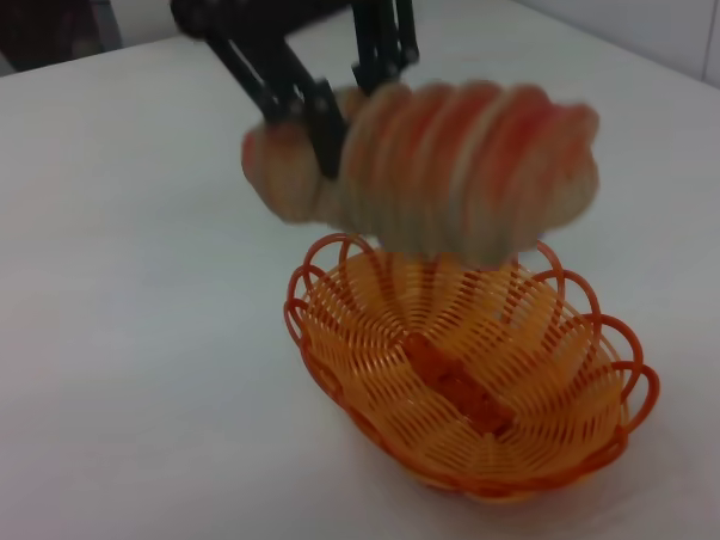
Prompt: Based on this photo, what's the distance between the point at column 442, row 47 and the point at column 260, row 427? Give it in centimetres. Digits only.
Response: 49.5

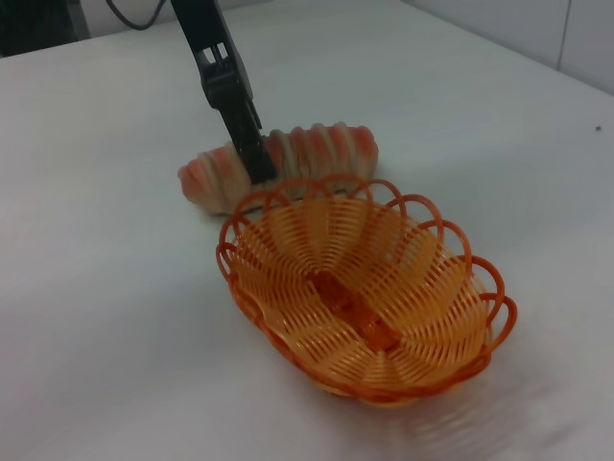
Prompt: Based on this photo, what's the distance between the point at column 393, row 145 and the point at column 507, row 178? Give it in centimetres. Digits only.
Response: 10.0

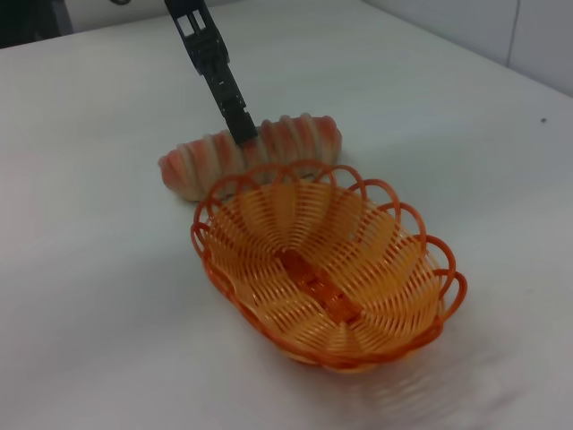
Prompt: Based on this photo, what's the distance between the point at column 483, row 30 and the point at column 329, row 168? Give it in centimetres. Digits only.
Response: 32.9

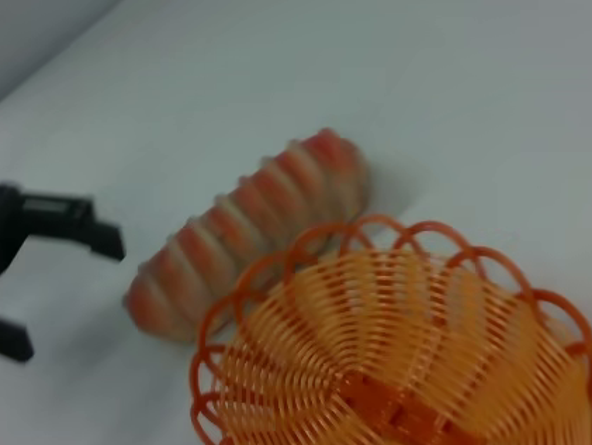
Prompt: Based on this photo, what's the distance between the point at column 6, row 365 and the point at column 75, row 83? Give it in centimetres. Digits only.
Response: 34.2

